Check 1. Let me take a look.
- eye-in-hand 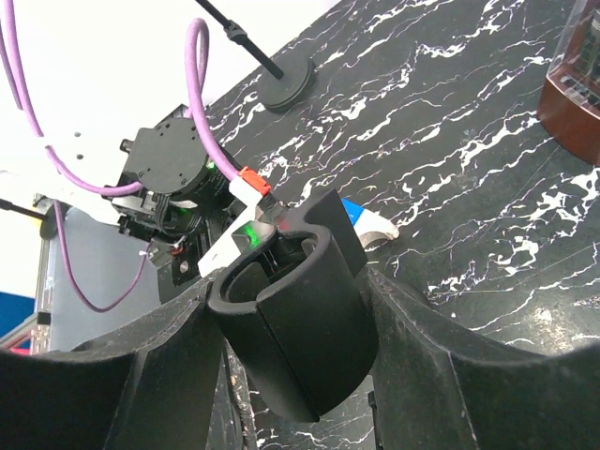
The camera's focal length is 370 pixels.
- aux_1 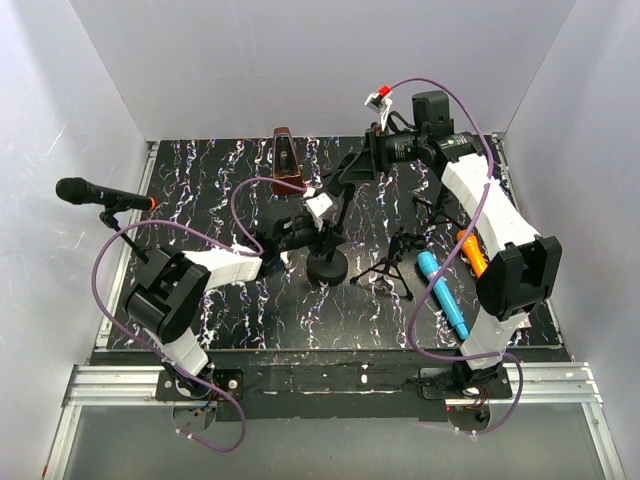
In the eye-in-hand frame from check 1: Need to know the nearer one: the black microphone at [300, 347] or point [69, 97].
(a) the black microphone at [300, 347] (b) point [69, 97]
a
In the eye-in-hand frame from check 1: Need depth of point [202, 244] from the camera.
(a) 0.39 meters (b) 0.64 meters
b
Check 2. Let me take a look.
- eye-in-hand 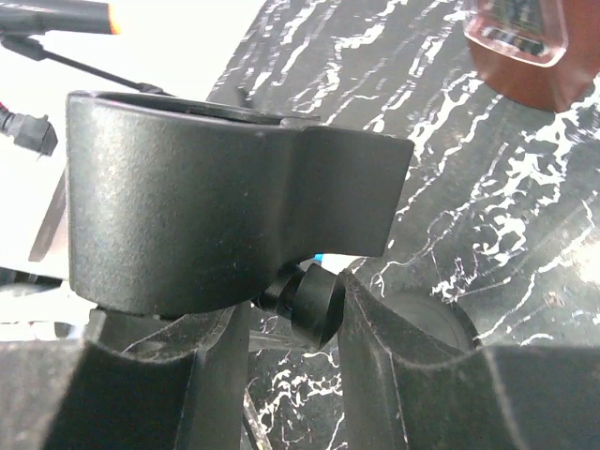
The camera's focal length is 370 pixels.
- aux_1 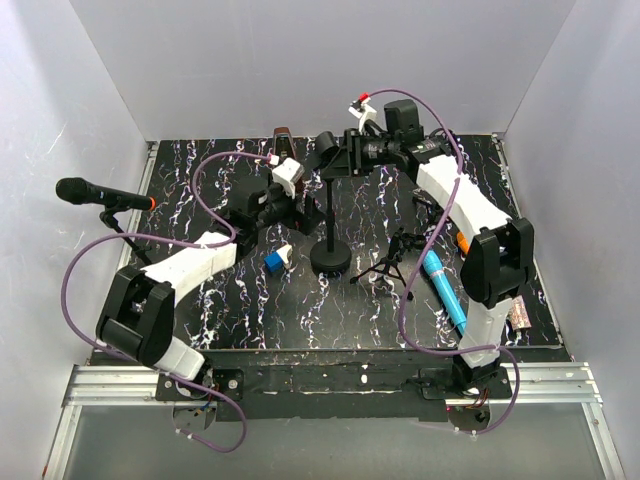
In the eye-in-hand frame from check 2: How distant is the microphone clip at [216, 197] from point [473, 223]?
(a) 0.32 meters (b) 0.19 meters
a
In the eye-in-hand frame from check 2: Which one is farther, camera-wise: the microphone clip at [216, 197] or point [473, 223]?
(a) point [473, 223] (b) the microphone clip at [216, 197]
a
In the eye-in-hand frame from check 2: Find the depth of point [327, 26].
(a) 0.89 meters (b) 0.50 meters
b
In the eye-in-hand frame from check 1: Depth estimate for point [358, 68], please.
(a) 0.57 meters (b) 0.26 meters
a
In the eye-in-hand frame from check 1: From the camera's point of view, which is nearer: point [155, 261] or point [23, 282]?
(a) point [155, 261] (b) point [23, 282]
a
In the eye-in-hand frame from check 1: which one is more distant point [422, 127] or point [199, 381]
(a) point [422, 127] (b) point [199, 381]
a
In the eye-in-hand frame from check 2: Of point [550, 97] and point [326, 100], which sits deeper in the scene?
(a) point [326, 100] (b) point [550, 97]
a
